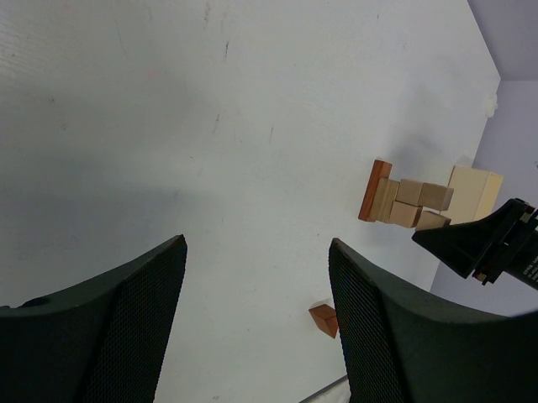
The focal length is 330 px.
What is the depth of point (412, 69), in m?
0.471
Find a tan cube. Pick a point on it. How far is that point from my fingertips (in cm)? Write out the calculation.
Where the fingertips would meet: at (254, 242), depth: about 14.9 cm
Tan cube: at (404, 214), depth: about 43.4 cm
Ahead = object depth - fingertip depth = 43.4 - 14.9 = 28.5 cm
Right of the fingertips: about 18.7 cm
Down from the fingertips: about -0.3 cm
Distance = sqrt(ahead^2 + right^2 + down^2) = sqrt(28.5^2 + 18.7^2 + (-0.3)^2) = 34.1 cm
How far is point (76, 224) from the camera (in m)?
0.214
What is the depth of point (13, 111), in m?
0.176
